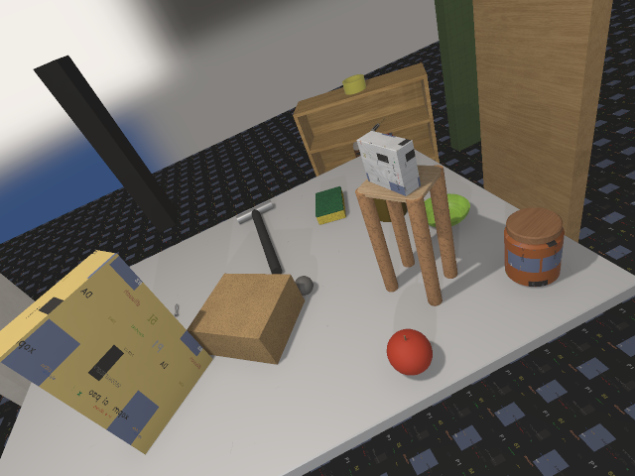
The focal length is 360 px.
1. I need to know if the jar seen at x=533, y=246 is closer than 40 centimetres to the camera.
No.
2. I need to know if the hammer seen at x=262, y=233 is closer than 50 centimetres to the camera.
No.
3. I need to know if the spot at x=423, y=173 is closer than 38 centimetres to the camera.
No.
